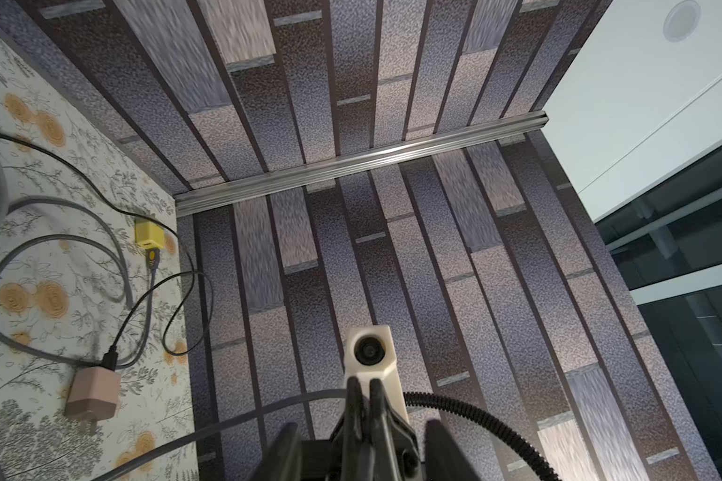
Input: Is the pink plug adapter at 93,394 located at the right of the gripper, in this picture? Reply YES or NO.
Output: NO.
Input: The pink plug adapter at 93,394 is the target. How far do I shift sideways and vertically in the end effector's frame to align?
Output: Left by 27.5 cm, then down by 18.1 cm.
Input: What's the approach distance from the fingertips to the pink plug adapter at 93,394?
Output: Approx. 16.9 cm.
